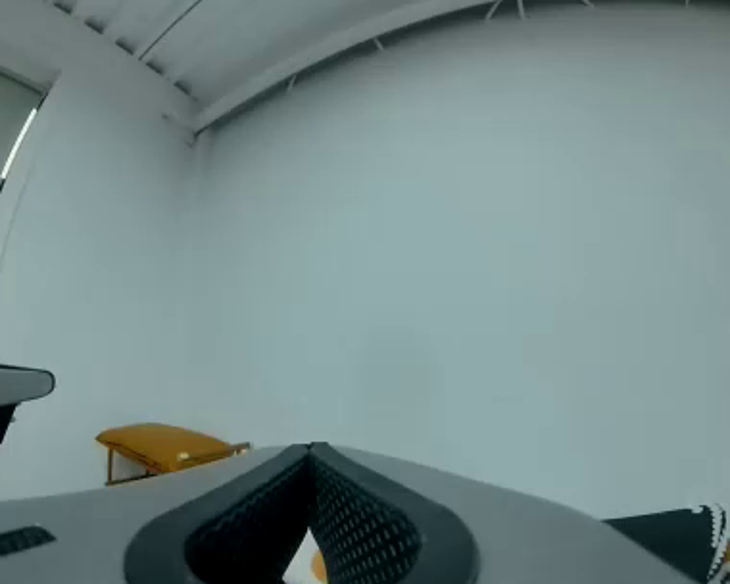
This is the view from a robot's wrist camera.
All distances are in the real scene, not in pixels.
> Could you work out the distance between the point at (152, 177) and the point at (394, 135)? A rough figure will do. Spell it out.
one hundred forty-one centimetres
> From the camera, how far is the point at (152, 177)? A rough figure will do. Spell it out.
one hundred forty centimetres
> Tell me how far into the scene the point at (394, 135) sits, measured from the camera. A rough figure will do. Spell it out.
one hundred nineteen centimetres
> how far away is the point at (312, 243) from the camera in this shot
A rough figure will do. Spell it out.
one hundred twenty-three centimetres
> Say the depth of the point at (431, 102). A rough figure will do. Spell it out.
one hundred sixteen centimetres
